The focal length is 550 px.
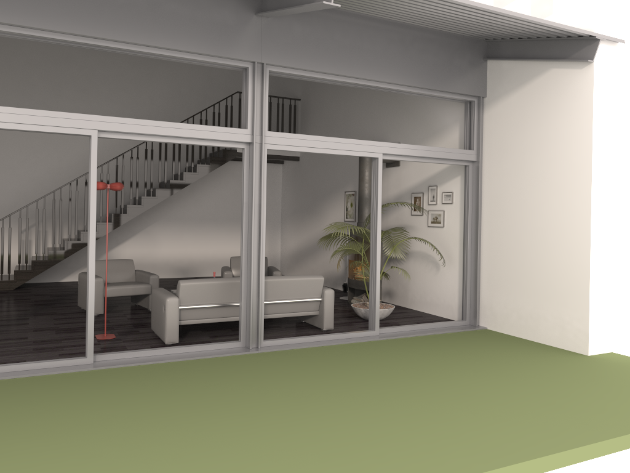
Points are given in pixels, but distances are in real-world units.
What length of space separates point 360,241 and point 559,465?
215 inches

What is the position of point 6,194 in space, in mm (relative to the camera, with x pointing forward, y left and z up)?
(10669, 6038, 412)

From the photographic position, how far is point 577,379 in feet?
16.4

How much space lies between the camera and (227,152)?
11674mm

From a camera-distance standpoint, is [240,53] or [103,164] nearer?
[240,53]

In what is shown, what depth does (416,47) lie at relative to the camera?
6740 mm

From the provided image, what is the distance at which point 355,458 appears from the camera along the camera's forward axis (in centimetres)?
328

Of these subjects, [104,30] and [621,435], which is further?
[104,30]

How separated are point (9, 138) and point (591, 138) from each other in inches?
401

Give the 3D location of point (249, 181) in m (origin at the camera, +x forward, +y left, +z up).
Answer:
(5.89, 0.71, 0.37)

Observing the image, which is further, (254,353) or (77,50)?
(77,50)

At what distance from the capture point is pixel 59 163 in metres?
11.1

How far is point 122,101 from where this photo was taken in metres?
12.6

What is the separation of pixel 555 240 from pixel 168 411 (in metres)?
4.60

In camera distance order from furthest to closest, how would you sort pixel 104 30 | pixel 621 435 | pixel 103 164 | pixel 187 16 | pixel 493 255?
1. pixel 103 164
2. pixel 493 255
3. pixel 187 16
4. pixel 104 30
5. pixel 621 435

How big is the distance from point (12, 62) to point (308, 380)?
34.1 ft

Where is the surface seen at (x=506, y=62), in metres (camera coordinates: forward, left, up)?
(6.98, -2.45, 1.96)

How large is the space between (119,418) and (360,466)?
1777 mm

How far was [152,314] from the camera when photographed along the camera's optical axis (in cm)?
653

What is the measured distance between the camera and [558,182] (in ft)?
20.5

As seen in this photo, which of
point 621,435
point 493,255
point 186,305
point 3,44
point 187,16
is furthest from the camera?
point 3,44

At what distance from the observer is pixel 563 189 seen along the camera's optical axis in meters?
6.18

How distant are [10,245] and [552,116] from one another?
9138mm
